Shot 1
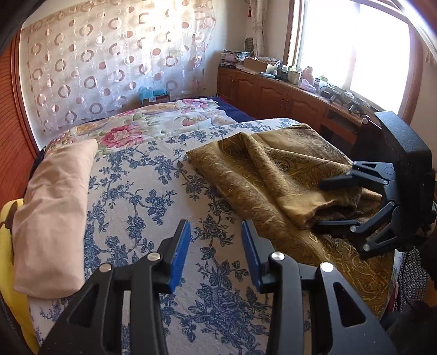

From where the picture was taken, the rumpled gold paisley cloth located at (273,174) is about 21 centimeters away.
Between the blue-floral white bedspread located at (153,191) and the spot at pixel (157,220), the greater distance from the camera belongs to the blue-floral white bedspread located at (153,191).
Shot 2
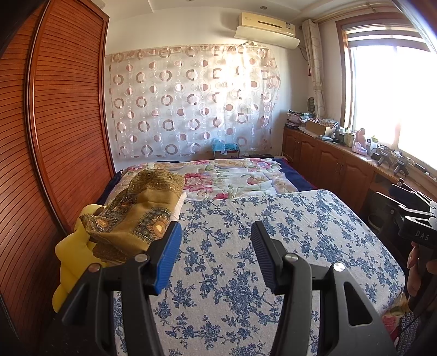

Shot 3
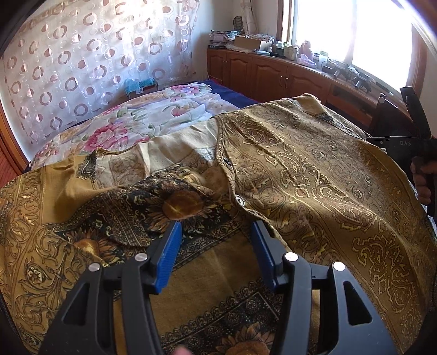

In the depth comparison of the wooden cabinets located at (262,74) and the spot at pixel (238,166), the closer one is the spot at pixel (238,166).
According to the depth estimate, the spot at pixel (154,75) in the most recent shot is 144 centimeters from the camera.
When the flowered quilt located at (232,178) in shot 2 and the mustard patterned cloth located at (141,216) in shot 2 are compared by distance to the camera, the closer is the mustard patterned cloth.
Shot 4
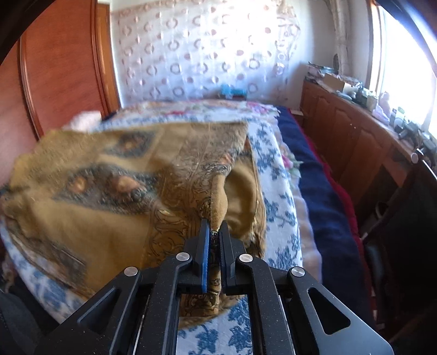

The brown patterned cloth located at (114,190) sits 19 centimeters from the camera.
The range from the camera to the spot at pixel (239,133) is 27 centimeters.
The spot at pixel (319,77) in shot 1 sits 115 centimeters from the camera.
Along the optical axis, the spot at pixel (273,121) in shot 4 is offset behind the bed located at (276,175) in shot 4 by 79 centimeters.
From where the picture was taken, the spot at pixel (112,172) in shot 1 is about 24 centimeters away.
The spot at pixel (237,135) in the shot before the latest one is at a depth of 19 centimeters.
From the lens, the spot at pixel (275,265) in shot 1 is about 7 centimeters away.
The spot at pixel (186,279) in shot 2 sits 27 centimeters from the camera.
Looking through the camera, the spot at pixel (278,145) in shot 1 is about 28 centimeters away.
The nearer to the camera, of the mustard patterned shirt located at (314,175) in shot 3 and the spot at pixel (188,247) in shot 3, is the spot at pixel (188,247) in shot 3.
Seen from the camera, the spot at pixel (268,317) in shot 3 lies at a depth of 8 centimeters.
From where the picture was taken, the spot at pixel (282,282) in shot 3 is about 6 centimeters away.
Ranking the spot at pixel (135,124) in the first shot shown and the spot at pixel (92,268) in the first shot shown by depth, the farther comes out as the spot at pixel (135,124) in the first shot shown.
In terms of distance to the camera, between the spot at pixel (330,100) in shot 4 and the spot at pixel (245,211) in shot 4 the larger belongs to the spot at pixel (330,100) in shot 4.
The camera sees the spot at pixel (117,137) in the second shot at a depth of 186 centimeters.
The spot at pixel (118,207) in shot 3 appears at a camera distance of 13 centimeters.
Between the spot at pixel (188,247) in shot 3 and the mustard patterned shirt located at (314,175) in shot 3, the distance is 14 centimeters.
